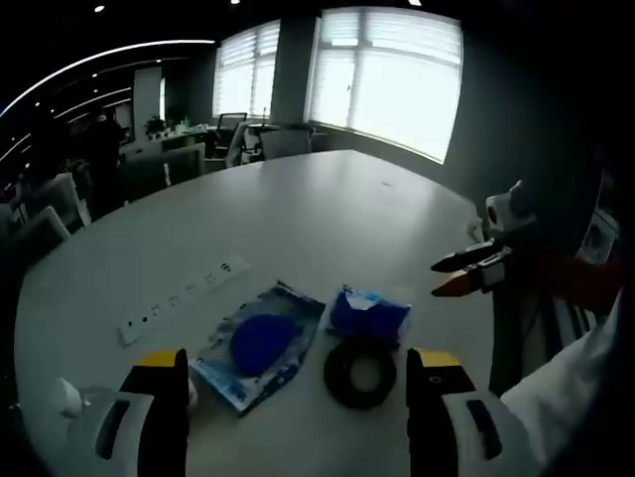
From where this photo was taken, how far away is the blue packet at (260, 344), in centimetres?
Estimated at 28.8 centimetres.
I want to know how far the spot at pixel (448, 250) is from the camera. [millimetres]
It's about 516 millimetres away.
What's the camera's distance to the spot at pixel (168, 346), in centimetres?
I'd say 26.7 centimetres.
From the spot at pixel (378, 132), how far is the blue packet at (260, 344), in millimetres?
approx 2355 millimetres
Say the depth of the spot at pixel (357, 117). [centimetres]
Approximately 203.0 centimetres.
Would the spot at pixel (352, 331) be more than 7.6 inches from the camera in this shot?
yes
